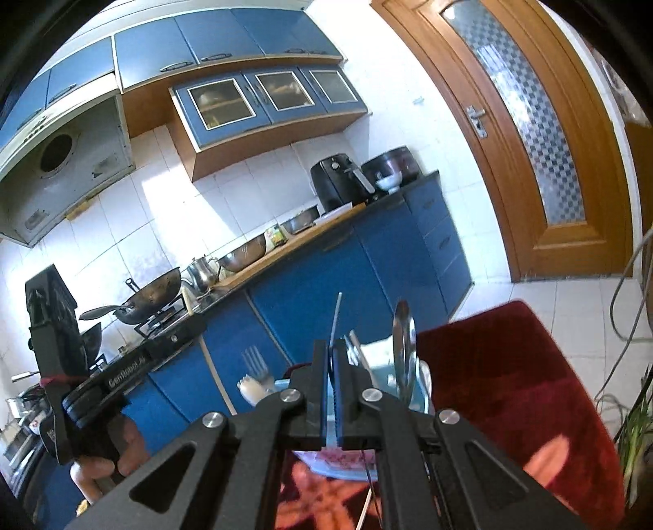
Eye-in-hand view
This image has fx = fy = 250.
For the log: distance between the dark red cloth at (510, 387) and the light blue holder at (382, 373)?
about 19.8cm
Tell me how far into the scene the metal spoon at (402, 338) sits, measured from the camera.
about 22.6cm
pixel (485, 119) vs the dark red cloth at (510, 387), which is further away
pixel (485, 119)
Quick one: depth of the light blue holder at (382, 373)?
about 24.7cm
